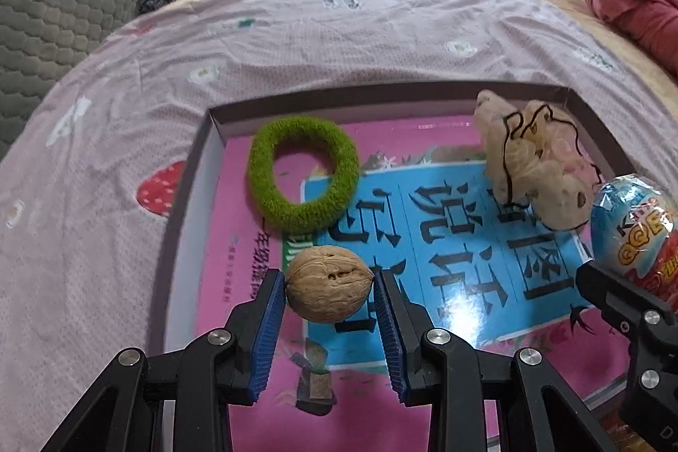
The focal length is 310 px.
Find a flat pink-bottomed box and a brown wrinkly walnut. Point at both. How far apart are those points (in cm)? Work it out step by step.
Flat pink-bottomed box: pixel (197, 205), depth ~ 17.7 cm
Brown wrinkly walnut: pixel (328, 283), depth ~ 11.0 cm
Gap in the image plane ~ 8.5 cm
Depth gap = 17.7 - 11.0 = 6.7 cm
Total distance = sqrt(gap in the image plane**2 + depth gap**2) = sqrt(8.5**2 + 6.7**2) = 10.8 cm
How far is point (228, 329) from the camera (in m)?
0.083
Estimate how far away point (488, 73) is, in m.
0.250
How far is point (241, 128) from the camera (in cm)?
21.9
